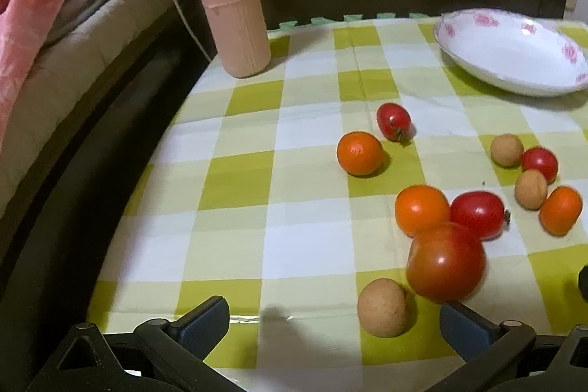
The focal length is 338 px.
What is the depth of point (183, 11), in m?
0.362
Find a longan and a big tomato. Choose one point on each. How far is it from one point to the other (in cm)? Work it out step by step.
Longan: pixel (383, 313), depth ≈ 15.8 cm
Big tomato: pixel (446, 261), depth ≈ 15.8 cm
Difference in the image plane ≈ 4.0 cm
Depth difference = 15.8 - 15.8 = 0.0 cm
Total distance = √(difference in the image plane² + depth difference²) = √(4.0² + 0.0²) = 4.0 cm
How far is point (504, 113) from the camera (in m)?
0.270
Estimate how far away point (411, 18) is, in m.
0.392
